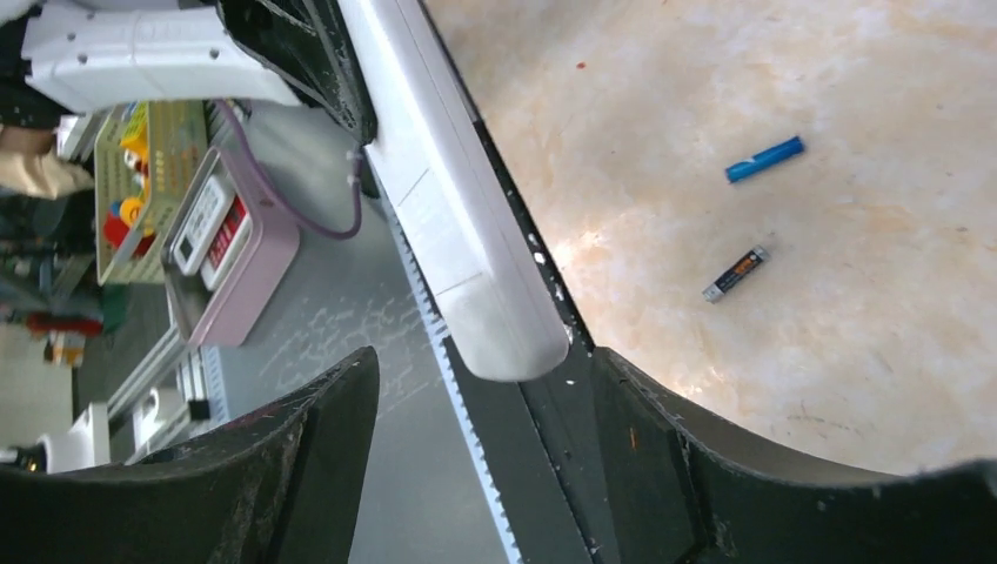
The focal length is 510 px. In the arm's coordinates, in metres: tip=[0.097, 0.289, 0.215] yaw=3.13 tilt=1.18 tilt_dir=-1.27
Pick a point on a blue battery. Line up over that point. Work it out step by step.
Blue battery: pixel (790, 147)
Where the gripper would land: (498, 356)
Gap right in the image ≈ 0.071 m
Gap up in the image ≈ 0.127 m
Image right, in the arm's axes = (cos(yaw), sin(yaw)) = (cos(3.13), sin(3.13)) = (-1.000, 0.012)
Image up, in the arm's axes = (-sin(yaw), cos(yaw)) = (-0.012, -1.000)
Move = gap right × image right + gap up × image up = 0.071 × (-1.000, 0.012) + 0.127 × (-0.012, -1.000) = (-0.073, -0.126) m
Goal = tip + move = (0.097, 0.289) + (-0.073, -0.126) = (0.024, 0.163) m
Distance to move = √((-0.073)² + (-0.126)²) = 0.146 m
Lined up before moving (within 0.02 m)? 0.146 ≥ 0.02, so no
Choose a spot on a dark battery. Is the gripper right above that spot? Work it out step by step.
Dark battery: pixel (756, 257)
Where the gripper would land: (498, 356)
Gap right in the image ≈ 0.047 m
Gap up in the image ≈ 0.066 m
Image right, in the arm's axes = (cos(yaw), sin(yaw)) = (cos(3.13), sin(3.13)) = (-1.000, 0.012)
Image up, in the arm's axes = (-sin(yaw), cos(yaw)) = (-0.012, -1.000)
Move = gap right × image right + gap up × image up = 0.047 × (-1.000, 0.012) + 0.066 × (-0.012, -1.000) = (-0.048, -0.065) m
Goal = tip + move = (0.097, 0.289) + (-0.048, -0.065) = (0.049, 0.224) m
Distance to move = √((-0.048)² + (-0.065)²) = 0.081 m
Lined up (within 0.02 m)? 0.081 ≥ 0.02, so no
